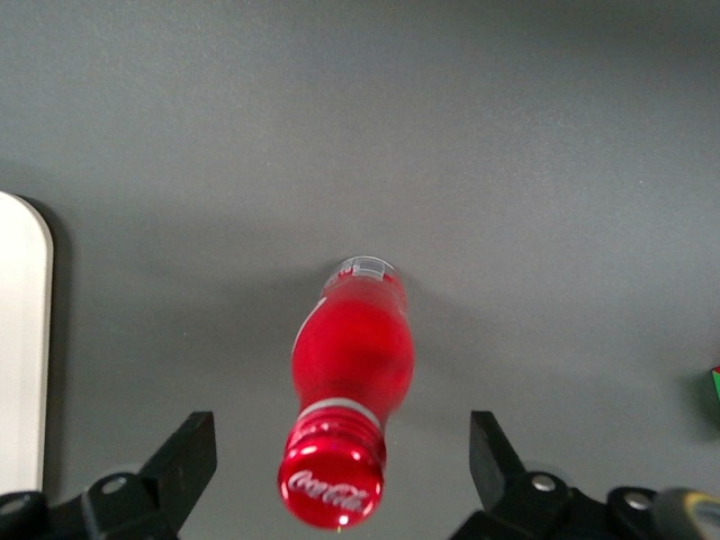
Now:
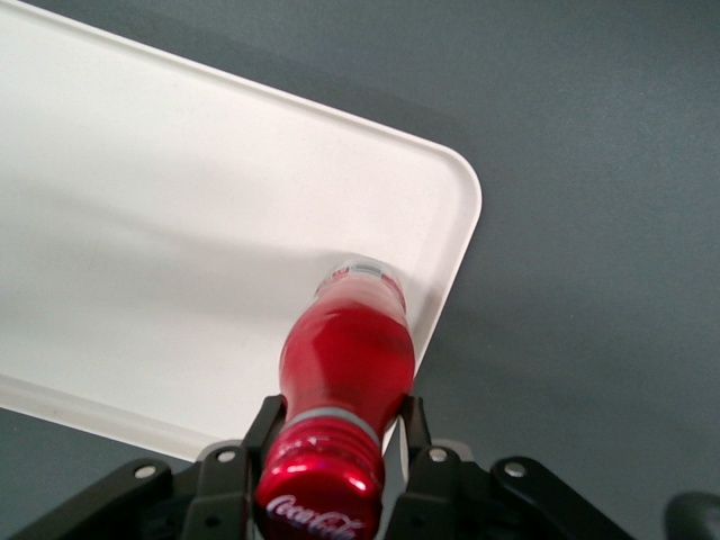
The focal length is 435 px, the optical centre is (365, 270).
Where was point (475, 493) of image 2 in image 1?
on the gripper
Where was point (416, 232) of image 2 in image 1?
[10, 274]
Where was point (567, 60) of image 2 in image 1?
[99, 98]
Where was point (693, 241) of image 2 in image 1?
[277, 252]
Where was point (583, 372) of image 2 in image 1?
[217, 394]
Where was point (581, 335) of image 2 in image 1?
[201, 357]
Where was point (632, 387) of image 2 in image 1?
[271, 404]
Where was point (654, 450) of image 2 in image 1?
hidden
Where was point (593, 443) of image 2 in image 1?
[253, 465]
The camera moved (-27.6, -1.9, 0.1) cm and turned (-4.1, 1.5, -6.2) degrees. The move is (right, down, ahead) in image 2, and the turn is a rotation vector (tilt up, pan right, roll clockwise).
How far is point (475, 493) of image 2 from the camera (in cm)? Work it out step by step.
In image 1: it moves with the camera, so can't triangulate
Depth ≈ 9.9 cm
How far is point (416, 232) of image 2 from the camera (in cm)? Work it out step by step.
In image 1: (10, 274)
Lens distortion: small
Corrected for the turn = (10, 274) rotated by (4.1, -1.5, 6.2) degrees = (-8, 203)
Shift in x = -8 − 416 = -424 px
Pixels from centre = -8 − 365 = -373 px
Depth = (focal length × move right − pixels from centre × move ahead) ÷ shift = (435 × (-27.6) − (-373) × 0.1) ÷ (-424) = (-12006 − (-37.3)) ÷ (-424) = -11968.7 ÷ (-424) = 28.2 cm
